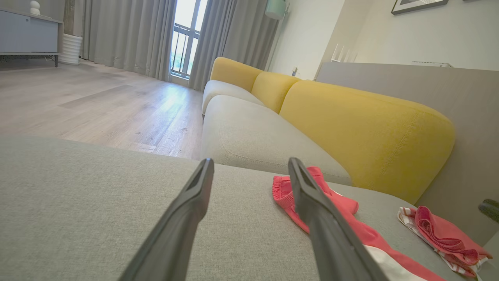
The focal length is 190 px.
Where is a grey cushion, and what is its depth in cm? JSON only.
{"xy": [87, 194], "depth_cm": 23.2}
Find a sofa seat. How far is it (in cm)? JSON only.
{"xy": [252, 141], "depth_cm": 68.3}
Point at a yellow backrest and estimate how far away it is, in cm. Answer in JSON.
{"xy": [387, 137], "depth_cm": 70.4}
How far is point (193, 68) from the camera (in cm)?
331.5
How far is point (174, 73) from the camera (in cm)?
338.4
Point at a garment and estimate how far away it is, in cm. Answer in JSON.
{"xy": [458, 248], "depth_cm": 32.2}
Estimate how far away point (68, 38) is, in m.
2.162
